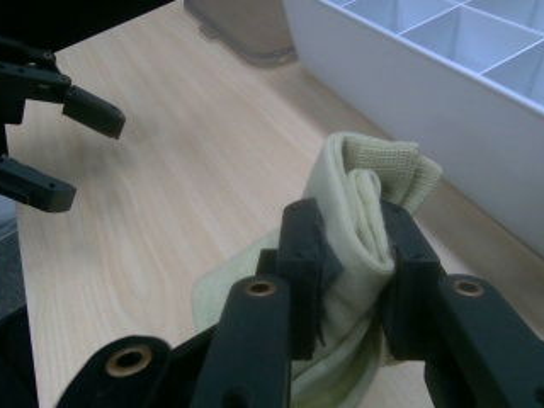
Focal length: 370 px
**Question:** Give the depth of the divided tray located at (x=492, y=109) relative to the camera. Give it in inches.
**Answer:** 5.4 inches.

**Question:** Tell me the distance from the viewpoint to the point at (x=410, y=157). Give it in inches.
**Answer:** I'd say 4.0 inches.

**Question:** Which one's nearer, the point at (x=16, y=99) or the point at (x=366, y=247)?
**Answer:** the point at (x=366, y=247)

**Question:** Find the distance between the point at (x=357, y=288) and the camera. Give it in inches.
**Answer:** Looks like 3.2 inches.

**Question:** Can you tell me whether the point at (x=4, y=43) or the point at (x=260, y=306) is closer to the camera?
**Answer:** Should be the point at (x=260, y=306).

